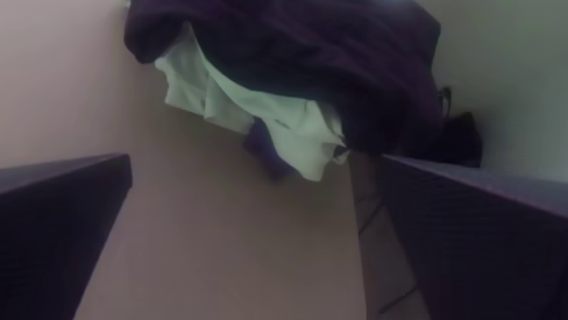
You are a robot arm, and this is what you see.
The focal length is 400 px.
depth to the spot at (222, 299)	13 in
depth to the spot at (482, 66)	48 in
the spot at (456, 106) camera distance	60 in
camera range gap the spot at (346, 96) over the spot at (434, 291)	8 in
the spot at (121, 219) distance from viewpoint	13 in
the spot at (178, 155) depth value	14 in
